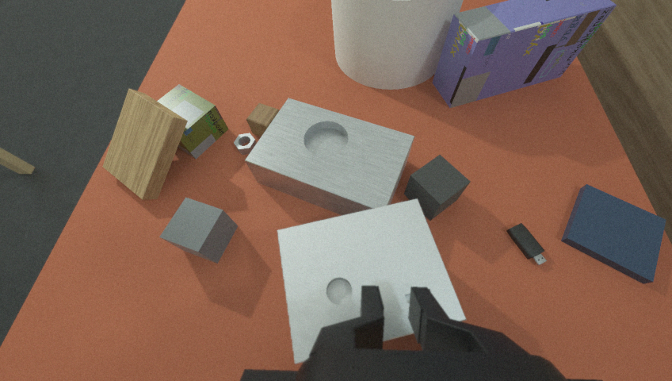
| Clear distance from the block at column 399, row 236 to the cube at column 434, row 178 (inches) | 1 in |
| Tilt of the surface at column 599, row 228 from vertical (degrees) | 90 degrees |
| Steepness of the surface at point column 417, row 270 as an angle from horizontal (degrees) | 0 degrees |
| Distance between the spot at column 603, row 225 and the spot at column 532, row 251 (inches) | 3 in |
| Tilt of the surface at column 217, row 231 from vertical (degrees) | 0 degrees |
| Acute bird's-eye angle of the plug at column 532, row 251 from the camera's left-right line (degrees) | 67 degrees |
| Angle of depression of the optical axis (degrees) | 62 degrees |
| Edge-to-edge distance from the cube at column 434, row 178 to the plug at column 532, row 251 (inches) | 2 in |
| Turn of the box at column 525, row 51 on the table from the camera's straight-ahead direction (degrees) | 77 degrees |
